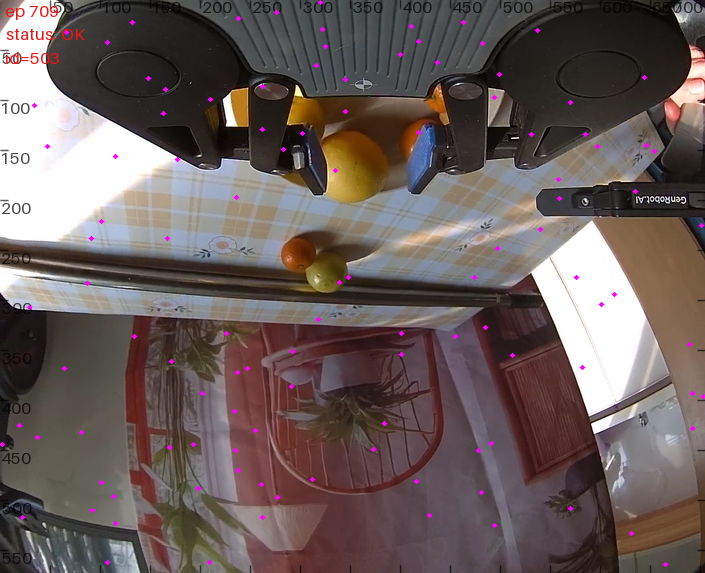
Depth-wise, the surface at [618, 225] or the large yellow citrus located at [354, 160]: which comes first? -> large yellow citrus located at [354, 160]
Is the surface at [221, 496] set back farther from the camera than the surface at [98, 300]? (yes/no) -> Yes
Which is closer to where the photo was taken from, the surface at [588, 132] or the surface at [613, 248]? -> surface at [588, 132]
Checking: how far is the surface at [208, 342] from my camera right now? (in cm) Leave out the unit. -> 82.5
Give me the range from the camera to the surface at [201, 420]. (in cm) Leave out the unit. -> 70.7
